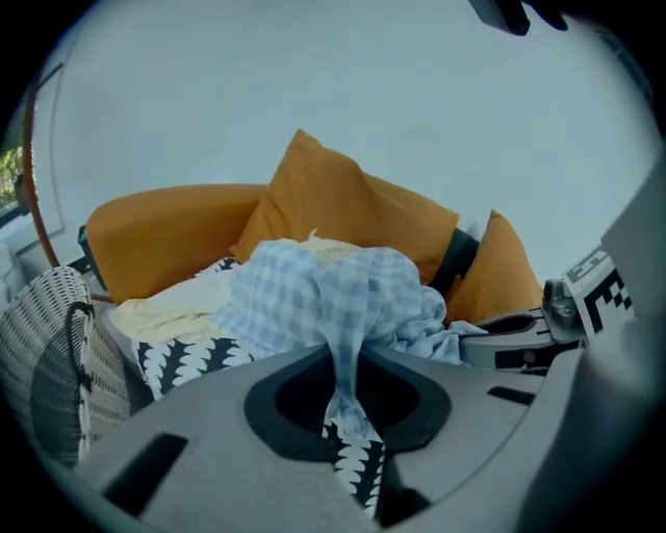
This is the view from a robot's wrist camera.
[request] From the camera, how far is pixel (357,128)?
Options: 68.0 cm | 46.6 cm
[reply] 46.6 cm
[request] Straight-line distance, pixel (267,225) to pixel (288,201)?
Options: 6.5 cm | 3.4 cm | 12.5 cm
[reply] 6.5 cm
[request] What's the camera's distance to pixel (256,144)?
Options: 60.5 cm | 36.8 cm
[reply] 60.5 cm
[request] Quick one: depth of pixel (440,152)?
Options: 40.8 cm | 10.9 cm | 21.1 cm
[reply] 40.8 cm
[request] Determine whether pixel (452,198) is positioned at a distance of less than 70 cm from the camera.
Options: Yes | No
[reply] Yes
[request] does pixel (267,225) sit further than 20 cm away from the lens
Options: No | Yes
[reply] Yes
